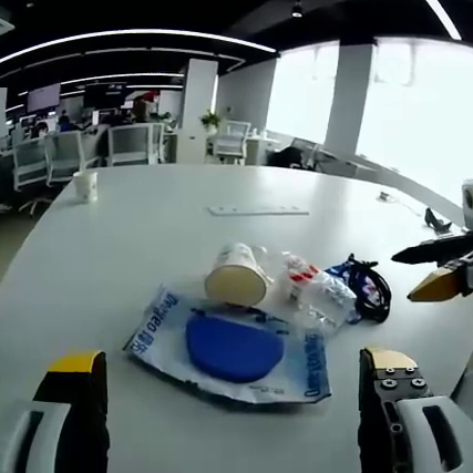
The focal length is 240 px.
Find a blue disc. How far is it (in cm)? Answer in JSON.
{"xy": [236, 352], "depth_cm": 23.1}
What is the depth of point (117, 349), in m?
0.224
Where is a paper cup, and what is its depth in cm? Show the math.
Position in the image: (236, 280)
Endpoints: (213, 269), (265, 279)
Size in the image = sqrt((265 - 213)**2 + (279 - 269)**2) = 53 px
Actual size ~ 6.4 cm
Depth = focal length * actual size / size in the image = 240 * 6.4 / 53 = 29.0 cm
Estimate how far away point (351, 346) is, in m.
0.261
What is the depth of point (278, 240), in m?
0.479
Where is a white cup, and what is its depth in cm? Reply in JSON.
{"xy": [85, 180], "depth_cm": 51.3}
